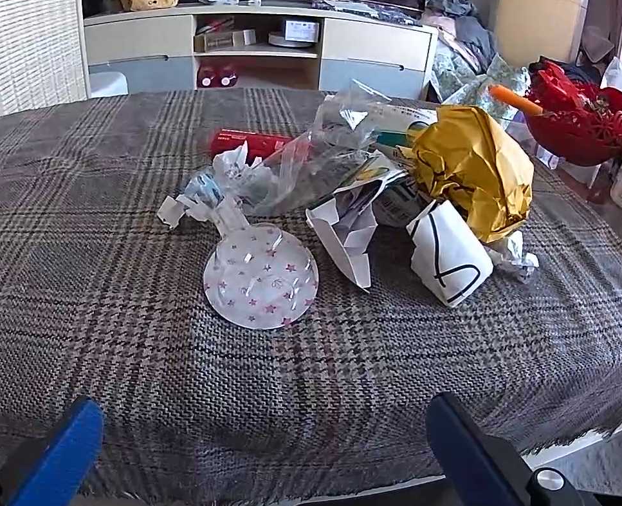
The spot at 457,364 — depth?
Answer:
22 centimetres.
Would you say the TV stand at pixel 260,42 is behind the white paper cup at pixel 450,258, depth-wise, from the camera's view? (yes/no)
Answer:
Yes.
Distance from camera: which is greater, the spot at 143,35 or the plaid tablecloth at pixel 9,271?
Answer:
The spot at 143,35.
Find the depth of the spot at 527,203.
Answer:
28 centimetres.
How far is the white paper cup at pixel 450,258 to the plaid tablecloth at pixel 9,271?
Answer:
31 centimetres.
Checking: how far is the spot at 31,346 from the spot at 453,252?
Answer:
27 centimetres.
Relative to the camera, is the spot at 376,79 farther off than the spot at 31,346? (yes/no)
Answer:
Yes.
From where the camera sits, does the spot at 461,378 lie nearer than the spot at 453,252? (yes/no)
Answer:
Yes.
